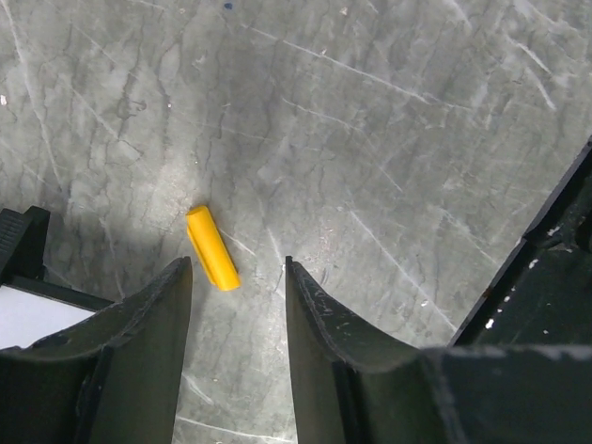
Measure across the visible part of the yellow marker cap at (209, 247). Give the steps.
True size: about 4.2 cm
Edges: (192, 210), (229, 289)
Apparent size = sqrt((229 - 192)^2 + (289 - 210)^2) = 87 px
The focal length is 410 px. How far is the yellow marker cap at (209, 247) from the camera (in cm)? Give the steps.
Depth = focal length * true size / apparent size = 410 * 4.2 / 87 = 19.8 cm
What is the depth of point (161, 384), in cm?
10.7
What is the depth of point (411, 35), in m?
0.173
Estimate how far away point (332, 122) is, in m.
0.184
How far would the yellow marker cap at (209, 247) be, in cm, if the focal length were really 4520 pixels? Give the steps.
Depth = focal length * true size / apparent size = 4520 * 4.2 / 87 = 218.2 cm
